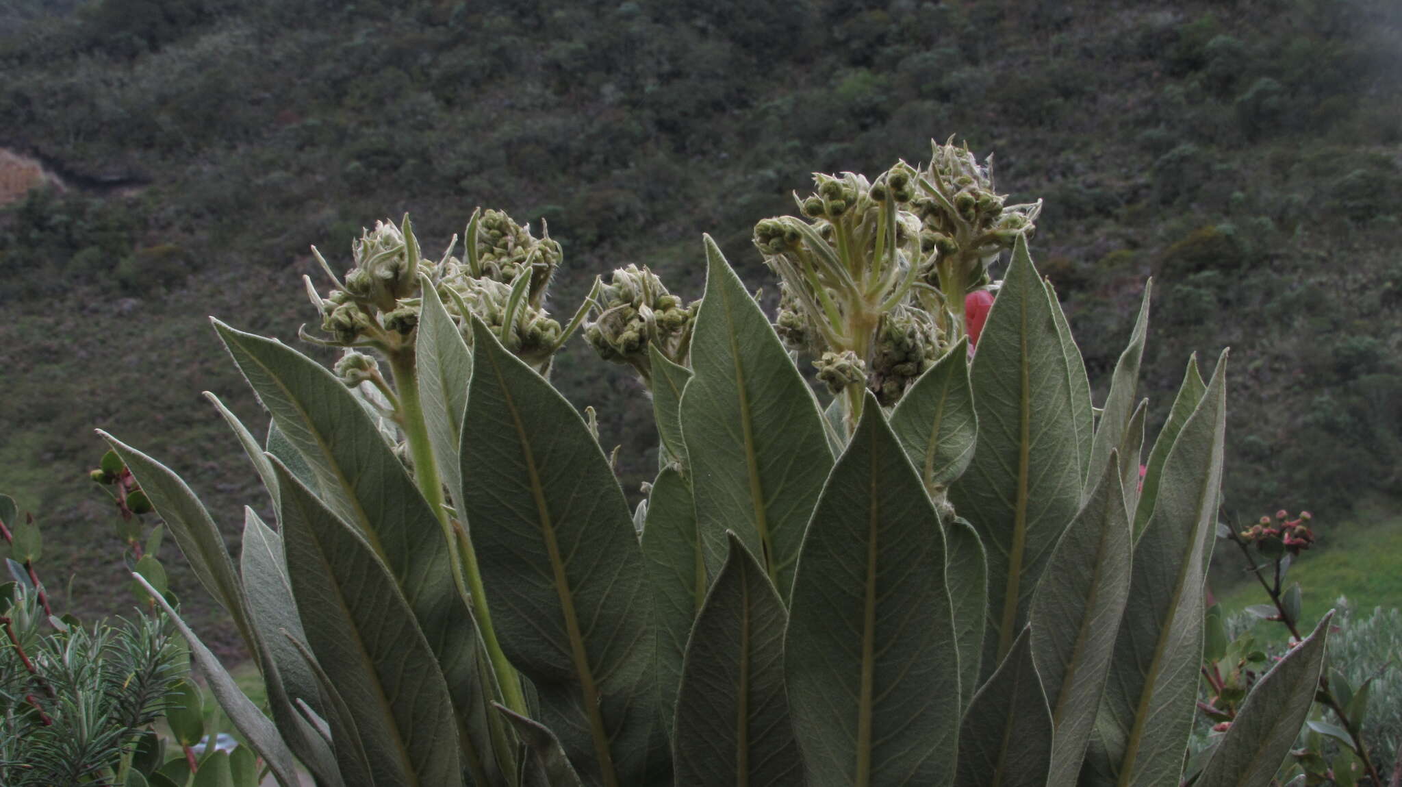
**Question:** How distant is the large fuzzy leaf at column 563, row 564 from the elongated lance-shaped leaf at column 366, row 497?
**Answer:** 12.1cm

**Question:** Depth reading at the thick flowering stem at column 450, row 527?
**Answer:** 75.9cm

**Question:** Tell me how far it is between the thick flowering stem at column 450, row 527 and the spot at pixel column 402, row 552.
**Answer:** 6.8cm

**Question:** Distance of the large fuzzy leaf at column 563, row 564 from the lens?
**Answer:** 65.4cm

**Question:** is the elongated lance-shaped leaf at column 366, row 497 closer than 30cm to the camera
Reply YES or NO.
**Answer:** NO

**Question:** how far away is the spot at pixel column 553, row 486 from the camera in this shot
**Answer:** 63.3cm

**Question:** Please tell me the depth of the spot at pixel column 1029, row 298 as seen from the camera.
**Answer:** 70.7cm

